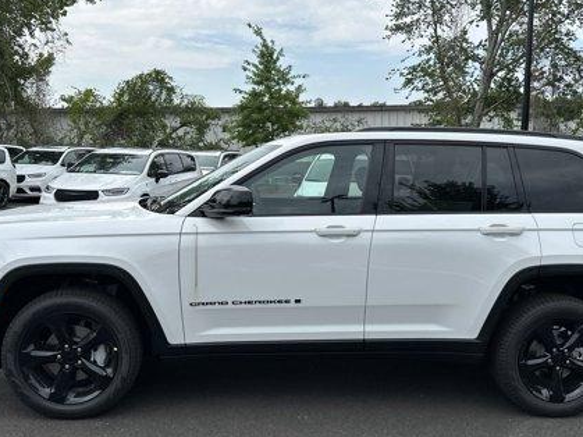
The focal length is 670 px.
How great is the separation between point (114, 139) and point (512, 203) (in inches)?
1267

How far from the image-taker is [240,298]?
12.9ft

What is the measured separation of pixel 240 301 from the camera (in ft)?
12.9

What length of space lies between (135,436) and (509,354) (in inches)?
90.1

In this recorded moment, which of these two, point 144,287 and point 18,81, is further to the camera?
point 18,81

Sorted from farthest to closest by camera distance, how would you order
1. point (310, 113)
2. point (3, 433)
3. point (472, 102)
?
point (310, 113), point (472, 102), point (3, 433)

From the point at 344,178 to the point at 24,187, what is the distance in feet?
55.2

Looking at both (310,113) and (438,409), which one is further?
(310,113)

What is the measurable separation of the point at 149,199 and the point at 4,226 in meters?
0.97

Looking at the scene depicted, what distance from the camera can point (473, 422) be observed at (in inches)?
159

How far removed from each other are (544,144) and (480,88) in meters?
25.1

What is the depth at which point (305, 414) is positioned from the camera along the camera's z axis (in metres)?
4.12

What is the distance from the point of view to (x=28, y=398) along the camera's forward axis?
395cm

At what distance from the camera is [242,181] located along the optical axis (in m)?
4.07

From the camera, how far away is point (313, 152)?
4147mm

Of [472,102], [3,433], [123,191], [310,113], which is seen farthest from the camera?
[310,113]

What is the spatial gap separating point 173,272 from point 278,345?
2.55ft

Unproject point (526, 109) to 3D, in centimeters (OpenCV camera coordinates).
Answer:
(638, -296, 1812)

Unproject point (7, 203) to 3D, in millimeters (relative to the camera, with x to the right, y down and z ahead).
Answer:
(-7614, -385, 17969)

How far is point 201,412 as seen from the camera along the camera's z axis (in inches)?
163

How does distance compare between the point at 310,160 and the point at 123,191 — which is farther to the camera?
the point at 123,191

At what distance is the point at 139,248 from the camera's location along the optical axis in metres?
3.88

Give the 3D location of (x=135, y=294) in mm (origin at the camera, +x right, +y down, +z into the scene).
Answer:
(-914, 446, 3907)
